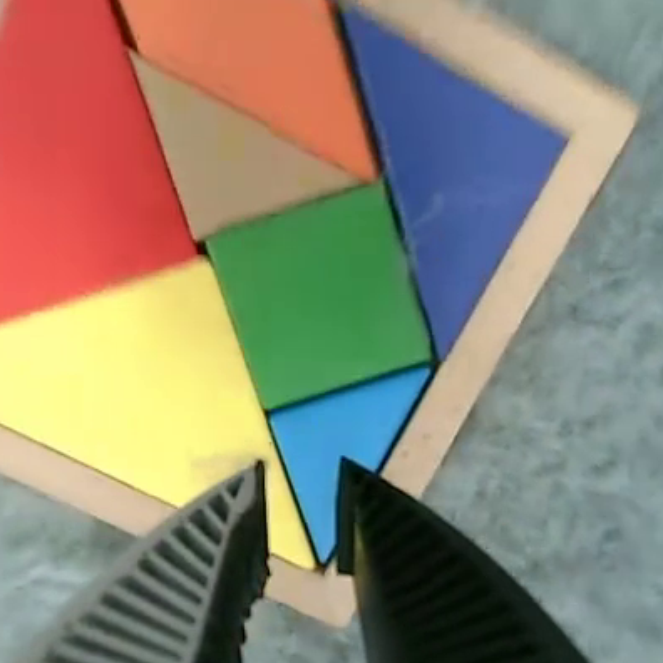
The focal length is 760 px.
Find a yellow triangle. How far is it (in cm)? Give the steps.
Position in the image: (126, 379)
Opposite edges: (98, 469), (197, 260)
Span in pixels = √((197 − 98)² + (469 − 260)²) = 231 px
Actual span ≈ 4.8 cm
Distance from the camera = focal length × actual span / span in pixels = 760 × 4.8 / 231 = 15.8 cm
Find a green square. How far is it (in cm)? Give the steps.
Position in the image: (312, 275)
Opposite edges: (293, 208), (347, 384)
Span in pixels = √((347 − 293)² + (384 − 208)²) = 184 px
Actual span ≈ 3.5 cm
Distance from the camera = focal length × actual span / span in pixels = 760 × 3.5 / 184 = 14.5 cm
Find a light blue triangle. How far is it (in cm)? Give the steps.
Position in the image: (354, 422)
Opposite edges: (276, 411), (378, 466)
Span in pixels = √((378 − 276)² + (466 − 411)²) = 116 px
Actual span ≈ 2.4 cm
Distance from the camera = focal length × actual span / span in pixels = 760 × 2.4 / 116 = 15.7 cm
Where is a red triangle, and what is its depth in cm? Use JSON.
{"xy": [56, 208], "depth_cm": 14.2}
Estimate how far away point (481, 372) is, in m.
0.150
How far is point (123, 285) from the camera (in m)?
0.145
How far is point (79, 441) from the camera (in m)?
0.155
